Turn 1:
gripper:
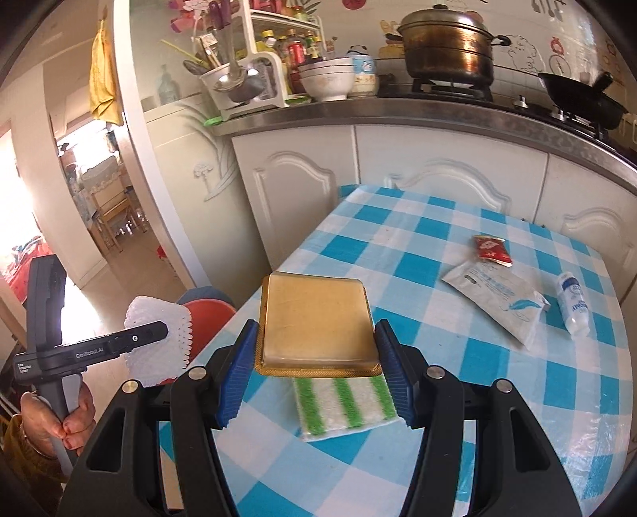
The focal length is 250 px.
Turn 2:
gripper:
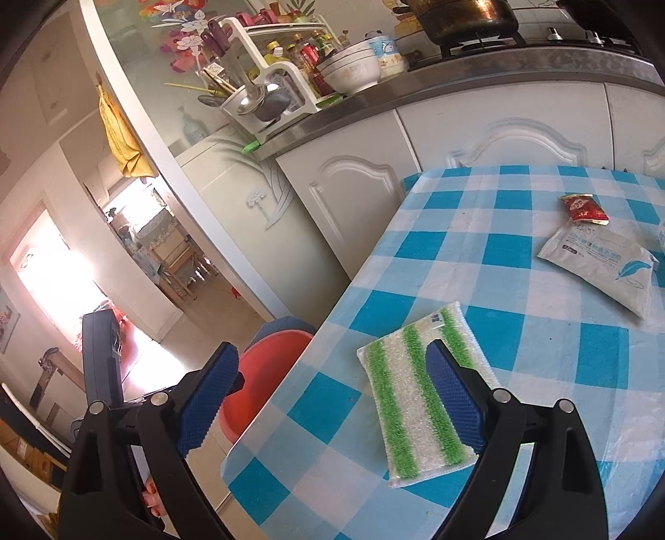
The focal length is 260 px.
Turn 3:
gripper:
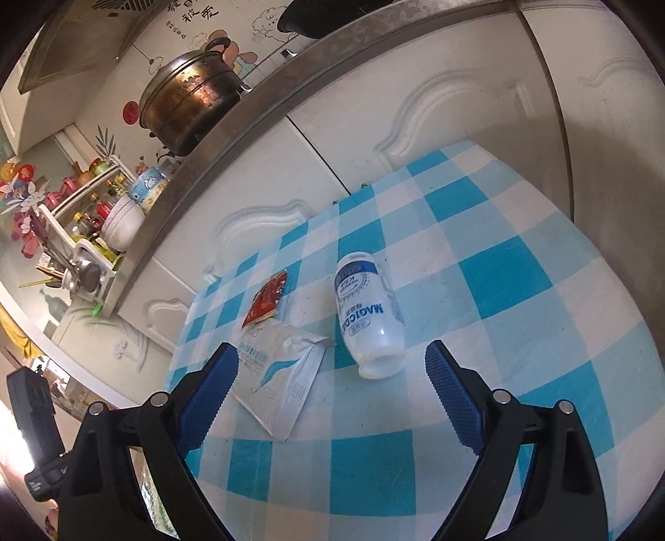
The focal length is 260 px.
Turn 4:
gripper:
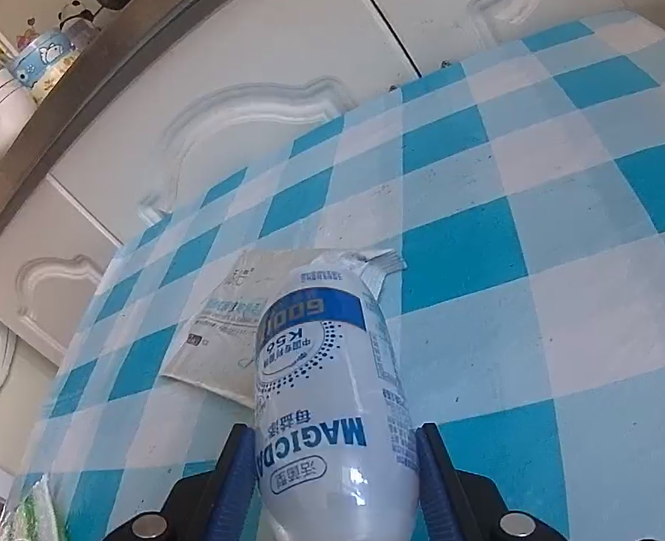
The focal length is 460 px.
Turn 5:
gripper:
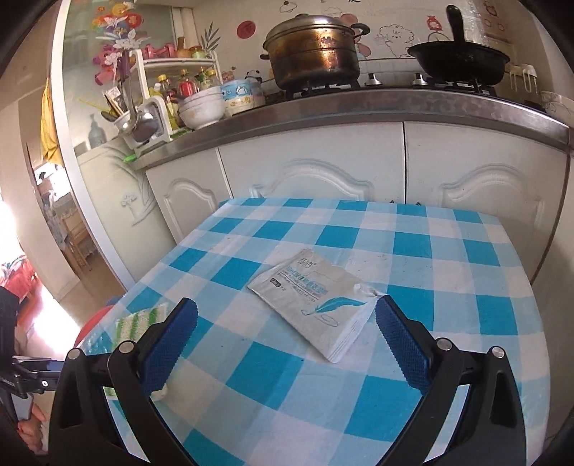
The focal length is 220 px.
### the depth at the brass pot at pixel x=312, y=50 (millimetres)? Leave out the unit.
398

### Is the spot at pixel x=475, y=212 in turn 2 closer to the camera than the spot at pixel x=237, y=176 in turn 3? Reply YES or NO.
YES

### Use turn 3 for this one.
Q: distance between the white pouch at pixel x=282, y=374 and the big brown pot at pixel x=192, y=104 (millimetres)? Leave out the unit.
555

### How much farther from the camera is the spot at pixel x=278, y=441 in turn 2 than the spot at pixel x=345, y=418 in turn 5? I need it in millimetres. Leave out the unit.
74

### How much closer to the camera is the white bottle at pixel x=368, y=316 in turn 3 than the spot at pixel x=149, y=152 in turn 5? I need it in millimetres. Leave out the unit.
438

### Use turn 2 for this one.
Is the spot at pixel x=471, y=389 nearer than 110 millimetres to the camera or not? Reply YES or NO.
YES

